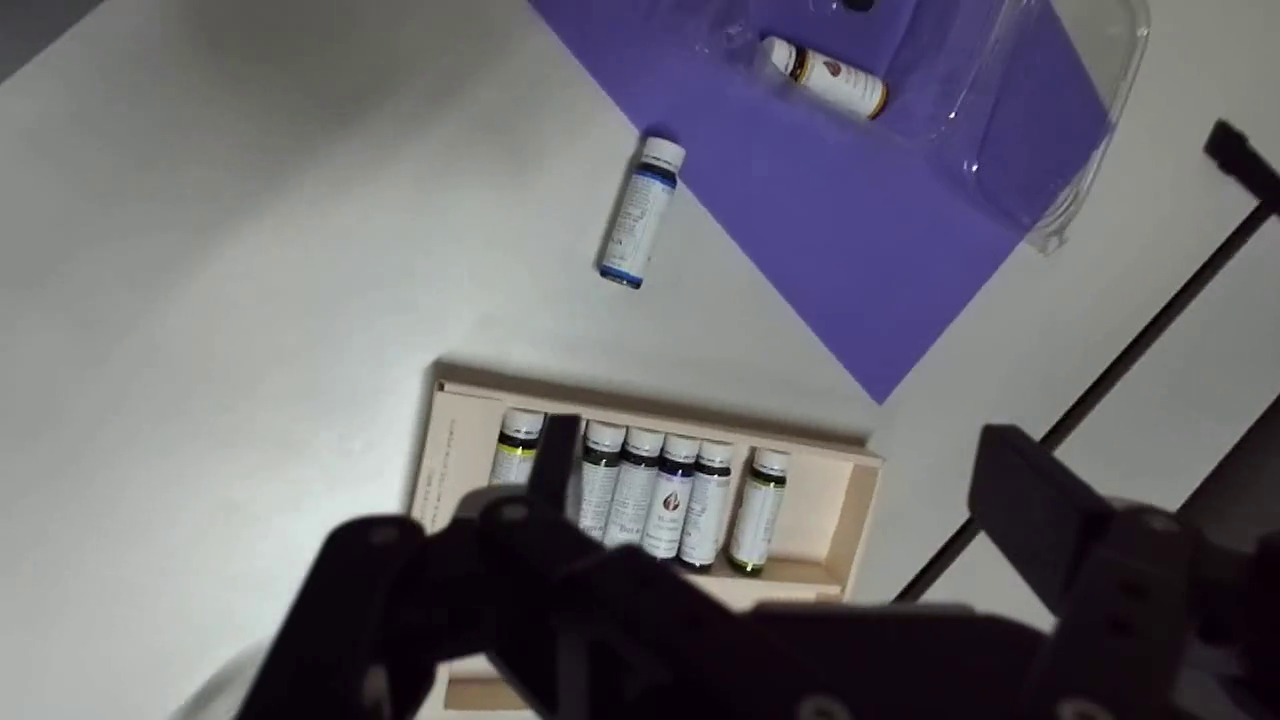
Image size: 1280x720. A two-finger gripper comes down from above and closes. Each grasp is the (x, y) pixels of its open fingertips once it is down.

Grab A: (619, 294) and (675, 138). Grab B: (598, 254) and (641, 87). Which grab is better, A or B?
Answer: A

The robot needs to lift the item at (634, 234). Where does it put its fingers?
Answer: [[600, 199], [672, 226]]

